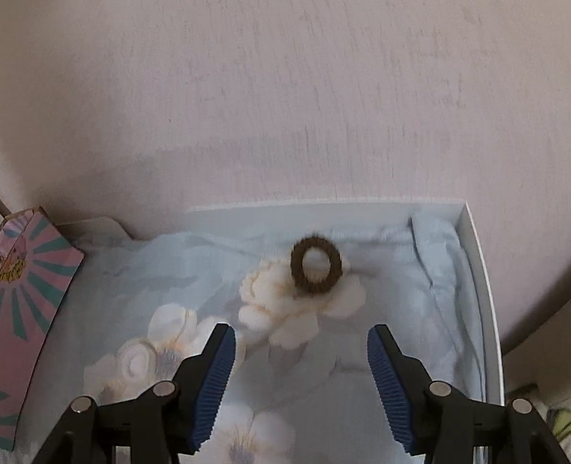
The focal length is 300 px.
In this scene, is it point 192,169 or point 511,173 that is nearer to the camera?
point 511,173

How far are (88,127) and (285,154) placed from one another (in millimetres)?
197

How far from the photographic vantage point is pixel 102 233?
34.5cm

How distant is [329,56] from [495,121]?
115 millimetres

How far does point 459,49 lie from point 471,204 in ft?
0.418

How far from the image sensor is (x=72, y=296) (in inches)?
11.73

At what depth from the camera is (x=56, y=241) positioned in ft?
0.959

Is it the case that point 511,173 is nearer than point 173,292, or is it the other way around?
point 511,173

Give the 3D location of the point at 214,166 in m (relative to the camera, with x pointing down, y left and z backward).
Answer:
(-0.055, 0.059, -0.240)

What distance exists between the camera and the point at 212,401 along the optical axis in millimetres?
83

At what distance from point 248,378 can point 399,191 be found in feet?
0.613

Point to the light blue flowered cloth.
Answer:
(347, 361)

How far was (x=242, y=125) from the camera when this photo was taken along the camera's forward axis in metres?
0.204

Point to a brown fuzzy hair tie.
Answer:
(316,269)

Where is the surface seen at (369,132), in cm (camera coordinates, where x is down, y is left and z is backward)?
(-6.8, -5.6, -18.7)

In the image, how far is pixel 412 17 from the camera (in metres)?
0.120

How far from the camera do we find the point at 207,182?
0.256m

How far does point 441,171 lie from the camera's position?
19.3cm

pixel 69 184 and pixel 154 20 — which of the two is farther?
pixel 69 184
